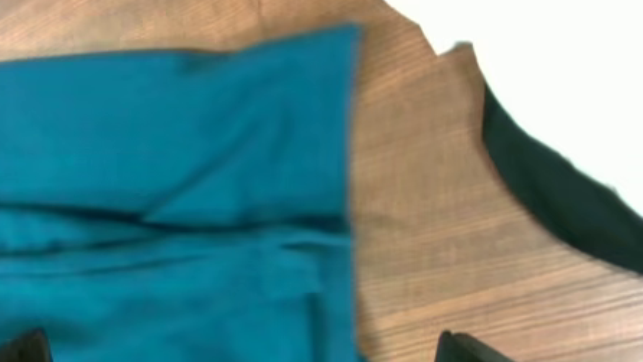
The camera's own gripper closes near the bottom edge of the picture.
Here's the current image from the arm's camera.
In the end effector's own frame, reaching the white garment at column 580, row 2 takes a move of 14.2 centimeters to the right, 5.9 centimeters up and 14.6 centimeters forward.
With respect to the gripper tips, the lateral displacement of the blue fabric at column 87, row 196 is 11.2 centimeters to the left.
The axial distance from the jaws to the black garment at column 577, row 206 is 13.2 centimeters.
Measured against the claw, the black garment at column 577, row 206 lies right.
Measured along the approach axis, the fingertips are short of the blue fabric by 20.6 centimeters.
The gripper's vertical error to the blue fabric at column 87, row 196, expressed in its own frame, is 6.7 centimeters down.
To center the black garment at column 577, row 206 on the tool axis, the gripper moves 15.9 centimeters to the right and 3.5 centimeters down.
